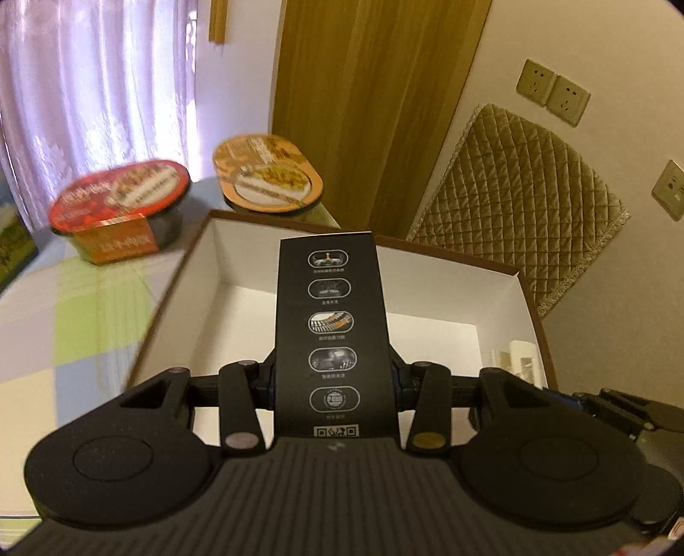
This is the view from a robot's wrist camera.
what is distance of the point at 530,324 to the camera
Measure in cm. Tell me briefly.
The point at 530,324 has a depth from the camera of 28.1 cm.
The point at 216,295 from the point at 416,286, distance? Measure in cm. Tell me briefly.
The point at 416,286 lies at a distance from the point at 216,295 of about 23.1 cm.
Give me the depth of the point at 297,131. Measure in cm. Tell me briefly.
The z-distance from the camera to the point at 297,131 is 54.8 cm.
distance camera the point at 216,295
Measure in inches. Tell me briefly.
The estimated depth of the point at 216,295 from the camera is 14.1 in.
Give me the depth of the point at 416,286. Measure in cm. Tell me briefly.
The point at 416,286 lies at roughly 34.8 cm from the camera.
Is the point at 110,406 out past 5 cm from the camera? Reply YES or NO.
YES
